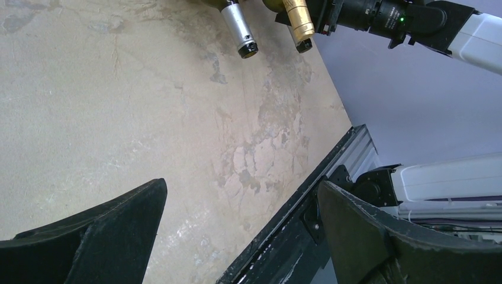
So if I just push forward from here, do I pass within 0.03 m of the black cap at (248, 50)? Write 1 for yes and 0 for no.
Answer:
0
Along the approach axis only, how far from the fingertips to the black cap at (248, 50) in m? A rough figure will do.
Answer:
0.25
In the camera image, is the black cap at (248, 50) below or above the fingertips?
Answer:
above
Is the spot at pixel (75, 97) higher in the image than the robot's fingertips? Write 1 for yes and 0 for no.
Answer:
1
